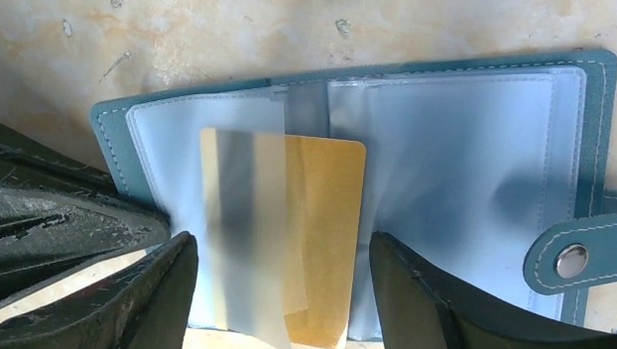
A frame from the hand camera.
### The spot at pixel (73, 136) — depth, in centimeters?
16.8 cm

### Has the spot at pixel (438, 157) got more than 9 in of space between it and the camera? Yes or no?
no

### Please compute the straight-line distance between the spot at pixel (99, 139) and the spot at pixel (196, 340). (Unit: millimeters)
101 mm

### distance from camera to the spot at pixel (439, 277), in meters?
0.101 m

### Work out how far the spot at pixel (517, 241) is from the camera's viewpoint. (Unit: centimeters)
13.5 cm

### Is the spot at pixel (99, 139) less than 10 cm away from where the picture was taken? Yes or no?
no

